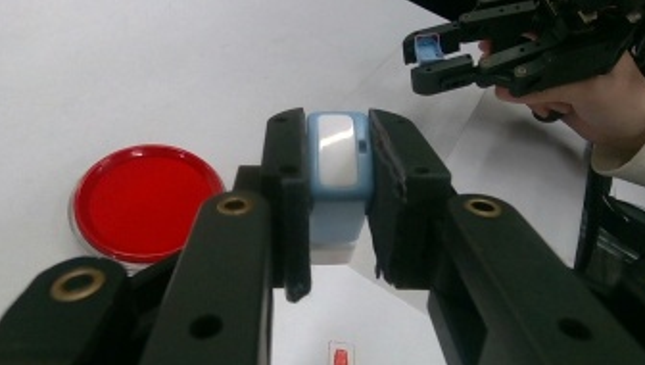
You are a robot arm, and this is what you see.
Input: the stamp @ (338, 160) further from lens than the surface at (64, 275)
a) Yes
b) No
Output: a
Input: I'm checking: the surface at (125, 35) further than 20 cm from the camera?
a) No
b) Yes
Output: b
